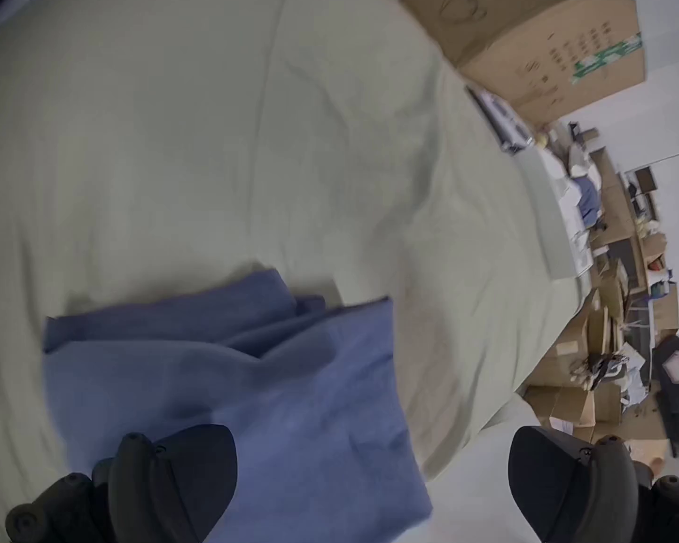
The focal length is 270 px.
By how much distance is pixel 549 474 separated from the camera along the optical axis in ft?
0.146

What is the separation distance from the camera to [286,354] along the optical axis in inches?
6.01

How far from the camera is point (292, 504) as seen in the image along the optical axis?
0.436ft

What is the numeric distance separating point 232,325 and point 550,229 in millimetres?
550

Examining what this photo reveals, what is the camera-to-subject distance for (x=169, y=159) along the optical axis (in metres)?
0.162

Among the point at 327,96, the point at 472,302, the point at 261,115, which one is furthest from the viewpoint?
the point at 472,302

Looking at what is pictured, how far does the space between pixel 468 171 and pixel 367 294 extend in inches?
10.15

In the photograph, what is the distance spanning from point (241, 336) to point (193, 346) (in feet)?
0.097

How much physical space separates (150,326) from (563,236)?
1.975 feet

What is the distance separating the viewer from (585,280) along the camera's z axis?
21.73 inches

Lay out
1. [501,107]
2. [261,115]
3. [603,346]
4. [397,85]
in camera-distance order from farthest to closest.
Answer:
1. [603,346]
2. [501,107]
3. [397,85]
4. [261,115]

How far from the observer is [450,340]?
9.68 inches

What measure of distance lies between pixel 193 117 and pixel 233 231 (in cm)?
10.8

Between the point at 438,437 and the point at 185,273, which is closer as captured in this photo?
the point at 185,273

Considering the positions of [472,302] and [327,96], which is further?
[472,302]

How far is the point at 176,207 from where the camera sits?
15.9 centimetres

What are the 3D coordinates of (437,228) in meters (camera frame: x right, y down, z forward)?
(0.103, -0.048, 0.270)

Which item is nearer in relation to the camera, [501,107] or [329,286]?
[329,286]

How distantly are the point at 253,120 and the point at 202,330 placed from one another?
17.0 centimetres

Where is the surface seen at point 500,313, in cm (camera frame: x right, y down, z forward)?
(20.8, 5.0, 30.0)

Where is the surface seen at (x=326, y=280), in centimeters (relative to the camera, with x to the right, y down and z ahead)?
(-0.9, 0.7, 19.8)

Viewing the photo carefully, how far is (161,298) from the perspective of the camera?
0.144m

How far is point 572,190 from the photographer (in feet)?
1.400
